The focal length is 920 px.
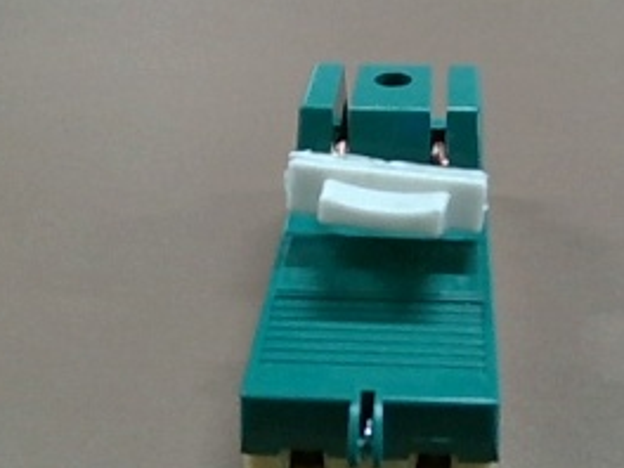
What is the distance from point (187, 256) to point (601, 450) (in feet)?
0.382

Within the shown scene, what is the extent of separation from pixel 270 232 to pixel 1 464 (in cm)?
9.5

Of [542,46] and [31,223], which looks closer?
[31,223]

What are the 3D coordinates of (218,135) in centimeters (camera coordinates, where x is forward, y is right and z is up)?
(30.1, -3.0, 3.2)

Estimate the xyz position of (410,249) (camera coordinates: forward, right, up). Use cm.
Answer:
(18.3, 2.0, -0.3)

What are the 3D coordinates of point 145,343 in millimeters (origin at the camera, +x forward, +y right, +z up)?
(211, -37, -25)

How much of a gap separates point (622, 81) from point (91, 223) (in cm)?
19.6

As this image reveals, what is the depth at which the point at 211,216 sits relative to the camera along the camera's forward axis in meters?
0.258

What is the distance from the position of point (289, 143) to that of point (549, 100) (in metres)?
0.094

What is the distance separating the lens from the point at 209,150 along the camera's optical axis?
0.962ft

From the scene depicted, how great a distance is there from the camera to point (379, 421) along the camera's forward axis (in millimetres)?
148

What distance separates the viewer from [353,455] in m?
0.149

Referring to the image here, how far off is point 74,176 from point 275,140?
6.3cm

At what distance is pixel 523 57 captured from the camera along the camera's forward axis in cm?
35.2

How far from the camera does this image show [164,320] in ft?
0.716

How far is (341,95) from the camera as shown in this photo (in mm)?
219

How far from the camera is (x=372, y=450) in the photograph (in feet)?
0.493

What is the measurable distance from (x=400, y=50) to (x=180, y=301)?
17.6 centimetres

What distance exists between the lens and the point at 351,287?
174mm
